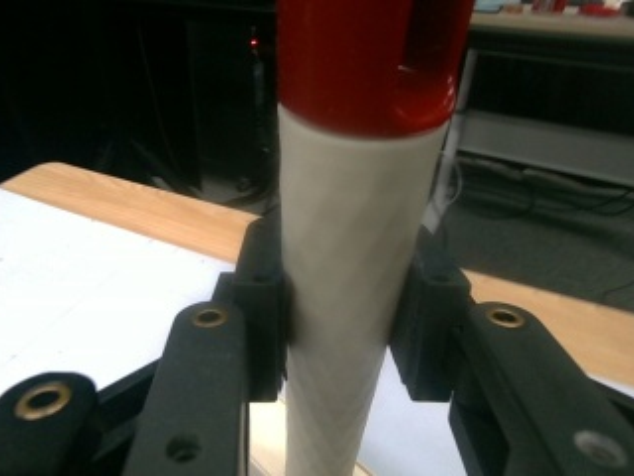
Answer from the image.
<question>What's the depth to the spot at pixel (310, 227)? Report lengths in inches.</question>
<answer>The spot at pixel (310, 227) sits about 2.7in away.</answer>
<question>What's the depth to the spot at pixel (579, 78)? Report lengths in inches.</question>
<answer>The spot at pixel (579, 78) sits about 51.3in away.</answer>
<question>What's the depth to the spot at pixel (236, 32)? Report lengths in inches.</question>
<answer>The spot at pixel (236, 32) sits about 51.2in away.</answer>
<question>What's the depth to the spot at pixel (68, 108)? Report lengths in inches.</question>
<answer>The spot at pixel (68, 108) sits about 51.8in away.</answer>
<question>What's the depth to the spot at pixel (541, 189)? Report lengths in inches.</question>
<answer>The spot at pixel (541, 189) sits about 72.2in away.</answer>
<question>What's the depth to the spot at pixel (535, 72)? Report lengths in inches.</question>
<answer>The spot at pixel (535, 72) sits about 52.5in away.</answer>
